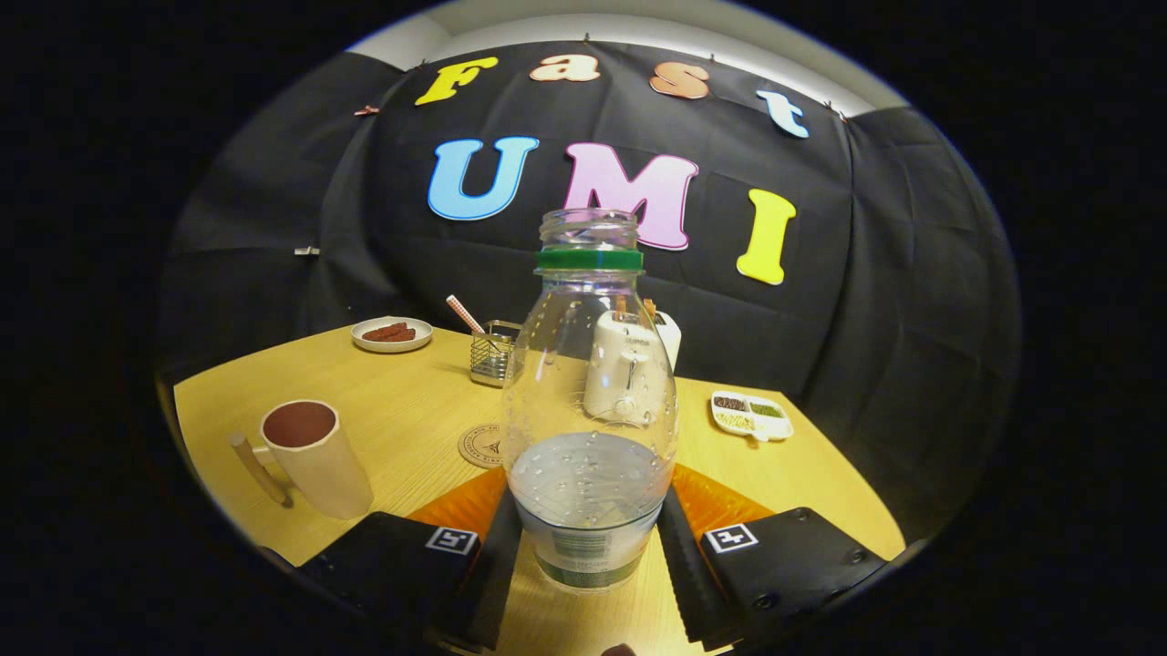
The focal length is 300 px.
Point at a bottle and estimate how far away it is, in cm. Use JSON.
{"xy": [589, 388], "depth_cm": 8.4}
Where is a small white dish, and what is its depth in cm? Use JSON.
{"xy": [411, 322], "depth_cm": 67.7}
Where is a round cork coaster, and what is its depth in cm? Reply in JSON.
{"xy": [480, 443], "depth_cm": 29.8}
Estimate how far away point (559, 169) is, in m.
0.64
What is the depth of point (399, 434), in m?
0.28
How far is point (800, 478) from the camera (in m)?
0.28
